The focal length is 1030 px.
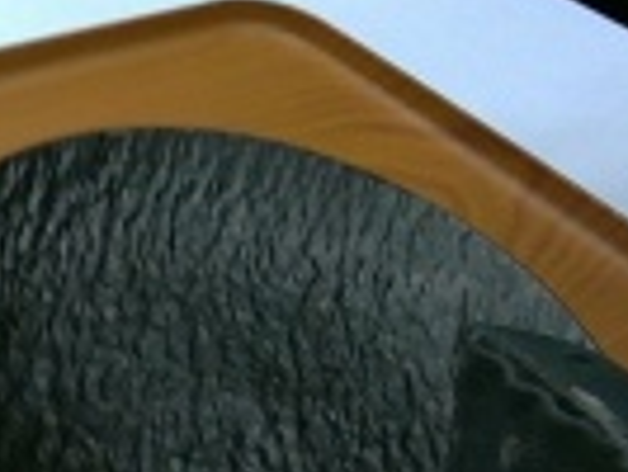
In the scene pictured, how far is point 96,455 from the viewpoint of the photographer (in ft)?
0.821

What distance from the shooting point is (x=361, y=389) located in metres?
0.305

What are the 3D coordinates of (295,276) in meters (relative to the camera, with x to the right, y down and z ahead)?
(-0.007, 0.013, 0.332)

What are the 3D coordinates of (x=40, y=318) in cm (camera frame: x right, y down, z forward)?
(-7.6, 2.3, 27.8)

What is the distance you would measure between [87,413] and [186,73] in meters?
0.211

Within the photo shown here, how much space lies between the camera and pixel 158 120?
402mm

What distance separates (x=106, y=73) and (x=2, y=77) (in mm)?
45

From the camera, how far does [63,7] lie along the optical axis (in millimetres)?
458

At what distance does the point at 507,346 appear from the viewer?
0.332 feet

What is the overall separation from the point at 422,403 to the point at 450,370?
0.019 metres

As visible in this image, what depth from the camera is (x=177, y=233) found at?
1.070ft

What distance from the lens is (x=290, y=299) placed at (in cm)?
32.4

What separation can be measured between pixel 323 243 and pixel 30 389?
12.1 cm

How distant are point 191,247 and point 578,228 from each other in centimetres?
16.4

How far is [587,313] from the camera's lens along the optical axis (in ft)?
1.263

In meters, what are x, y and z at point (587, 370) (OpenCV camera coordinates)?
(0.023, 0.012, 0.098)

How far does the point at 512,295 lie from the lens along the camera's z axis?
0.349 meters

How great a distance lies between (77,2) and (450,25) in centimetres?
19.3
